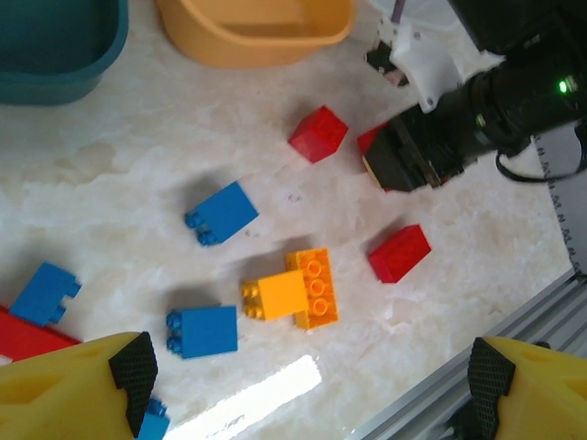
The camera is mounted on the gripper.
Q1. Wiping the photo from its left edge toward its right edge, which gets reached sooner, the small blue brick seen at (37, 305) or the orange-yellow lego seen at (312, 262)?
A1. The small blue brick.

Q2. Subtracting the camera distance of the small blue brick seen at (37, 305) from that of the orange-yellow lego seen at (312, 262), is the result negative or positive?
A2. Positive.

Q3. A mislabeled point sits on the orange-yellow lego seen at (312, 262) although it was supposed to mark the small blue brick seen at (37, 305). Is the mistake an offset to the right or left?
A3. Right.

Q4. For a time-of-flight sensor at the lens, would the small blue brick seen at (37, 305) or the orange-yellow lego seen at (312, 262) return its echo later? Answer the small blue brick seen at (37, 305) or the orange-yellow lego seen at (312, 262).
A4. The orange-yellow lego.

